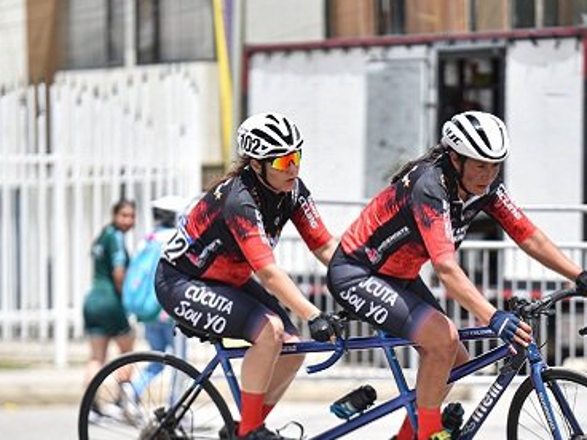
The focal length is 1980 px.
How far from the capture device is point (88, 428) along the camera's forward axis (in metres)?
9.59

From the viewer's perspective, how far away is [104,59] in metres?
33.5

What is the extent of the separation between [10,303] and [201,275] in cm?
1113

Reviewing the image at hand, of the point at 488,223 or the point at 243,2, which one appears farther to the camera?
the point at 243,2

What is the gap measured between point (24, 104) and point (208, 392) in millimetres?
11227

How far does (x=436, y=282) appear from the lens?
16834 millimetres

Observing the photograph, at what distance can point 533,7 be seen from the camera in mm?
26633

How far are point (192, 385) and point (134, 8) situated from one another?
2443 centimetres

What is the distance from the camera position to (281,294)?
8387 mm

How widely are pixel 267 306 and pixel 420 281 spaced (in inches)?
28.5

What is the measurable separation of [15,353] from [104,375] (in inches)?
404

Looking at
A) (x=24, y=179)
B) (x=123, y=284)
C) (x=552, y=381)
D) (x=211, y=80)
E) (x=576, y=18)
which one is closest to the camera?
(x=552, y=381)

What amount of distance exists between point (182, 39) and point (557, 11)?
835cm

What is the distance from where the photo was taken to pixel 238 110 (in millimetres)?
24945

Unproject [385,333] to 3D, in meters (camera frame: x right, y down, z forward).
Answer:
(0.40, 0.50, 8.59)

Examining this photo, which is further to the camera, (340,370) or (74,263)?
(74,263)

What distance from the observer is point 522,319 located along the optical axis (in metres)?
8.14

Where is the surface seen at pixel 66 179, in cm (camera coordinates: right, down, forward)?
(-223, -40, 1950)

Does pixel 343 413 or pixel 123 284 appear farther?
pixel 123 284

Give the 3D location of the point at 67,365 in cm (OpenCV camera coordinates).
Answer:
(-216, 140, 1903)

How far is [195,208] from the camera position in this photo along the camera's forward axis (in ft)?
29.1

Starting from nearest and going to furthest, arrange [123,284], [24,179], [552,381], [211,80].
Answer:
1. [552,381]
2. [123,284]
3. [24,179]
4. [211,80]

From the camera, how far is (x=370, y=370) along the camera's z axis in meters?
14.4
